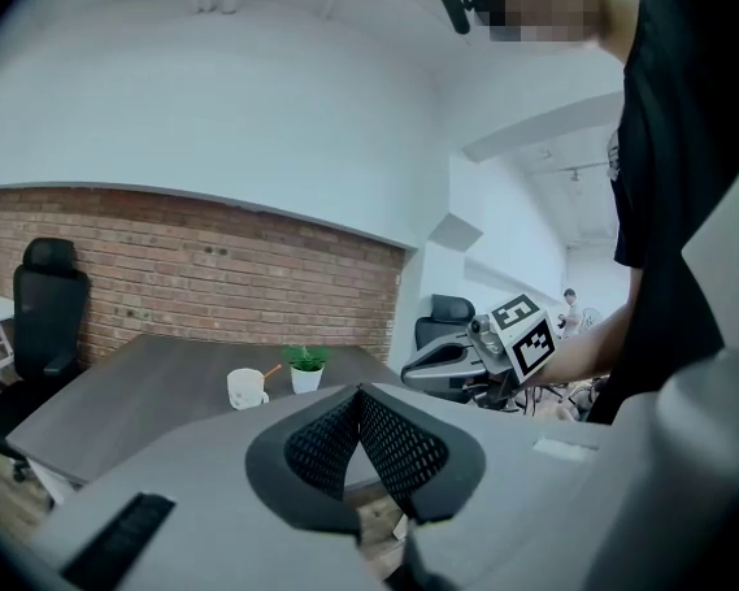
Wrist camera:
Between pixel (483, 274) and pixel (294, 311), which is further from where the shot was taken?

Pixel (483, 274).

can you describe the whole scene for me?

a gripper's dark jaws point towards a table with a white cup and a small potted plant on it. on the right, someone in a dark top holds another gripper with black and white square markers on it. behind the table there's a brick wall with a plain white wall above, and a few office chairs around the room.

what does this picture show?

an office-like room seen from a gripper's camera, with a few things on a table and a person standing on the right.

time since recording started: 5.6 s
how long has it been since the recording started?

5.6 s

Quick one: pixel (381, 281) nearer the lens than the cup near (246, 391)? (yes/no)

No.

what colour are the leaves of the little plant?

green

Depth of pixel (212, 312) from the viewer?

78.4 cm.

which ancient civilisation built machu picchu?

the inca

